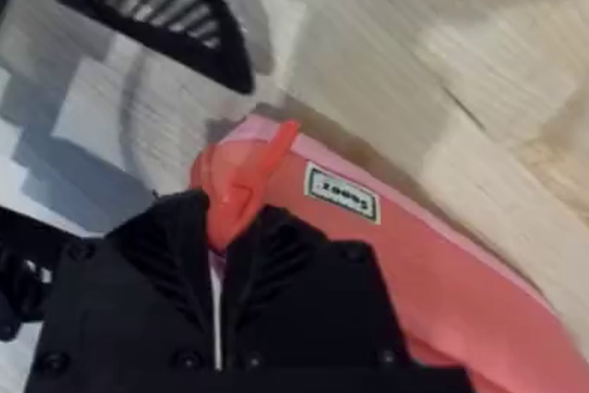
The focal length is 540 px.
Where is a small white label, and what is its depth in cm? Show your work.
Location: (342, 192)
Endpoints: (306, 177), (379, 212)
Apparent size = √((379 − 306)² + (212 − 177)²) = 81 px
Physical size ≈ 3.6 cm
Distance = focal length × physical size / apparent size = 540 × 3.6 / 81 = 24.0 cm
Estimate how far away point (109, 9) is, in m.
0.201
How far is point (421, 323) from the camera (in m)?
0.213
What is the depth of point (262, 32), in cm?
28.3
